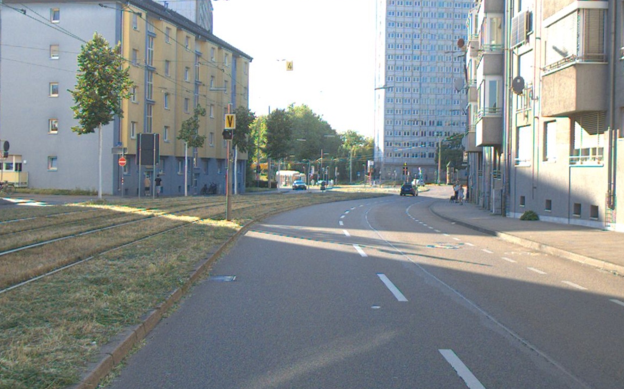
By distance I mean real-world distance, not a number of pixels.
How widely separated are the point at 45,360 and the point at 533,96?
2810 cm

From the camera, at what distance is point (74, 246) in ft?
53.7

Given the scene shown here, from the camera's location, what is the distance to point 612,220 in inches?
943

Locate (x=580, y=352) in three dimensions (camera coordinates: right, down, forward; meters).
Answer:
(2.32, 1.30, 7.64)

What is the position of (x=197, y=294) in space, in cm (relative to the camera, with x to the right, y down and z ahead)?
(-144, 119, 1109)

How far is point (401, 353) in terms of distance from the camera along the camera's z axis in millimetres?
7615

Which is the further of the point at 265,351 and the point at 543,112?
the point at 543,112

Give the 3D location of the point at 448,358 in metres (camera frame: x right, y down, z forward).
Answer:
(1.14, 1.32, 7.44)

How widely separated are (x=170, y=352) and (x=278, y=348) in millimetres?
958

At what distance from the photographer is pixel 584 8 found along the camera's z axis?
24420mm

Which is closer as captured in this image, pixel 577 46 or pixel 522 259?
pixel 522 259

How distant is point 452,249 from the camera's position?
59.8 feet

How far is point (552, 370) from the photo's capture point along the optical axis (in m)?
6.94

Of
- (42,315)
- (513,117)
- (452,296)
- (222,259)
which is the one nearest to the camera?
(42,315)

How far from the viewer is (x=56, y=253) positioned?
15.1 m

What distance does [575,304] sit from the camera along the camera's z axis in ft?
34.9

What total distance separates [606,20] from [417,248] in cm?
1055

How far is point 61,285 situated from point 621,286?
25.1ft

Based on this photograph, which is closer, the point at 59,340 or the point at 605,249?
the point at 59,340

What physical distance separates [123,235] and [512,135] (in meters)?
20.8

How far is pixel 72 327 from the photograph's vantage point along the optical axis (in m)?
7.74

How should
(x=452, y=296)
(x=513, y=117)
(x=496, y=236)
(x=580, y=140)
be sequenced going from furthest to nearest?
(x=513, y=117) → (x=580, y=140) → (x=496, y=236) → (x=452, y=296)

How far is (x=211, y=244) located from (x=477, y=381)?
11.0m
